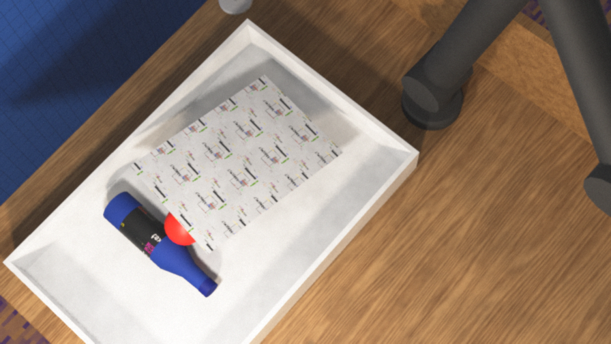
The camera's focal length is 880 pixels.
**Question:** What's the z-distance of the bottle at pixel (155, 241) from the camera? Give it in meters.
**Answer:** About 1.47 m.

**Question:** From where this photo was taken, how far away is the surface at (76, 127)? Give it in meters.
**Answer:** About 2.34 m.

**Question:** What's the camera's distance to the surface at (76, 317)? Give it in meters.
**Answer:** About 1.49 m.

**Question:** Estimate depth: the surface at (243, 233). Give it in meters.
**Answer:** About 1.53 m.

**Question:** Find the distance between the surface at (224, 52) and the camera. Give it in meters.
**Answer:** About 1.59 m.

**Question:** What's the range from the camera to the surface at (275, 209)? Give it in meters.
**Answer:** About 1.54 m.

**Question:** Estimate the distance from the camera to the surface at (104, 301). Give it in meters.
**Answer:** About 1.50 m.

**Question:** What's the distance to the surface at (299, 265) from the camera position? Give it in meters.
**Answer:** About 1.51 m.

